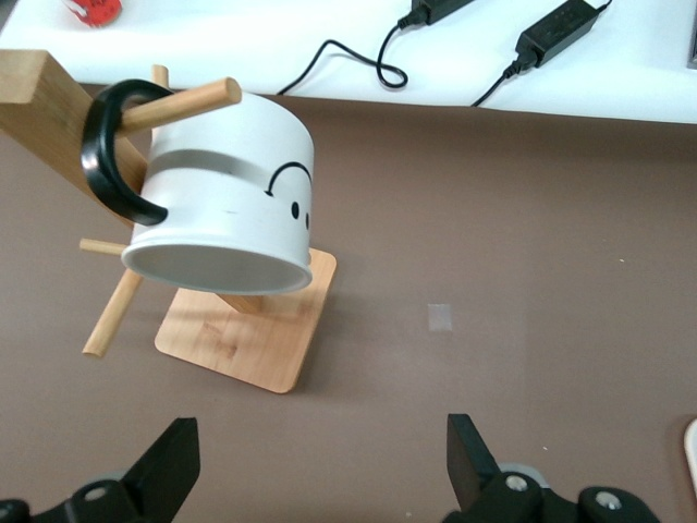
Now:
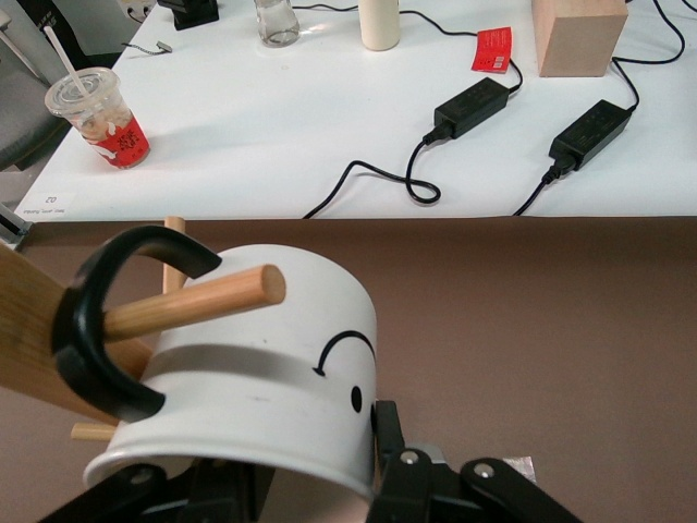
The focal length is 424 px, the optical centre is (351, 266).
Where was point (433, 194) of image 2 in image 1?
[401, 80]
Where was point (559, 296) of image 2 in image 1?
[496, 181]
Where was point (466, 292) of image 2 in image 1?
[418, 172]
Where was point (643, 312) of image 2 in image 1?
[563, 199]
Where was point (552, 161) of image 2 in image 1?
[516, 56]
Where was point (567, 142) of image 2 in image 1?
[533, 37]
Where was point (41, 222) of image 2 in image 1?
hidden
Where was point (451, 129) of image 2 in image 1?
[426, 14]
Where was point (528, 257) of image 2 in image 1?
[477, 145]
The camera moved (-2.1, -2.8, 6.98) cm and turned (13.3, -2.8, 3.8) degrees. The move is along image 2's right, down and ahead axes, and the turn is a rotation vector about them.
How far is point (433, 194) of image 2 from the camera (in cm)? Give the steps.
Same point in image 1: (401, 80)
Lens distortion: small
Corrected for the turn = (401, 80) rotated by (-13.3, 2.8, -3.8) degrees = (409, 184)
Parallax in x = 409 - 433 = -24 px
Pixels from centre = 409 - 351 = 58 px
Depth = (focal length * move right - pixels from centre * move ahead) / parallax = (424 * (-2.1) - 58 * 6.98) / (-24) = (-890.4 - 404.84) / (-24) = -1295.24 / (-24) = 54.0 cm
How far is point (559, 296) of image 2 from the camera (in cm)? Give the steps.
Same point in image 1: (496, 181)
Lens distortion: small
Corrected for the turn = (496, 181) rotated by (-13.3, 2.8, -3.8) degrees = (513, 270)
Parallax in x = 513 - 559 = -46 px
Pixels from centre = 513 - 351 = 162 px
Depth = (focal length * move right - pixels from centre * move ahead) / parallax = (424 * (-2.1) - 162 * 6.98) / (-46) = (-890.4 - 1130.76) / (-46) = -2021.16 / (-46) = 43.9 cm
